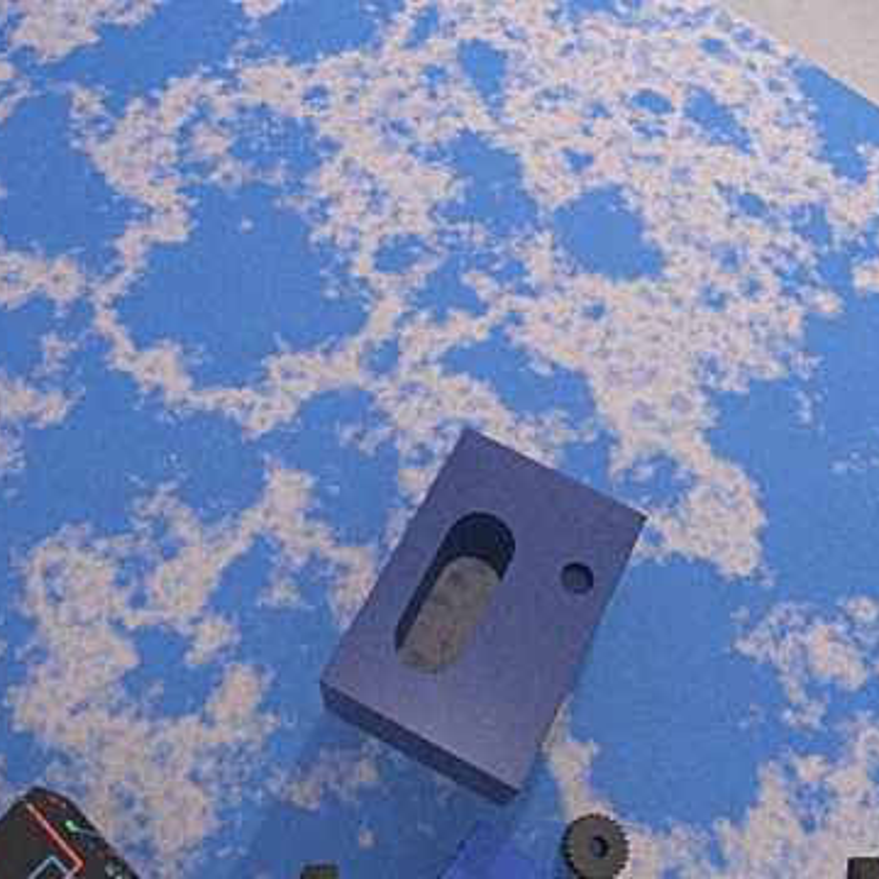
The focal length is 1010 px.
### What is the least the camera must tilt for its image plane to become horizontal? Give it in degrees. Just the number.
26

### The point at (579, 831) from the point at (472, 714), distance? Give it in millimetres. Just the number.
67

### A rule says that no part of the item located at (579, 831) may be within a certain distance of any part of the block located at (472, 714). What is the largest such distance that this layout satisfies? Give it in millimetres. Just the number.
25

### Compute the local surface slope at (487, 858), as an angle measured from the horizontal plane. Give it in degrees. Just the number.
0

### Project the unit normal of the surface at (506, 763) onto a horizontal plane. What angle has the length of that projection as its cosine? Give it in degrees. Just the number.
90

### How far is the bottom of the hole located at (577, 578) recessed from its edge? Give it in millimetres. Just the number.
9

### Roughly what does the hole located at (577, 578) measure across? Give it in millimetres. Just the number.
13

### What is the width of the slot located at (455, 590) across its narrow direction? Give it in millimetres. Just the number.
26

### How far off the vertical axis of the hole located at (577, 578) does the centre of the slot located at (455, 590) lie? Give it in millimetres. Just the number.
46

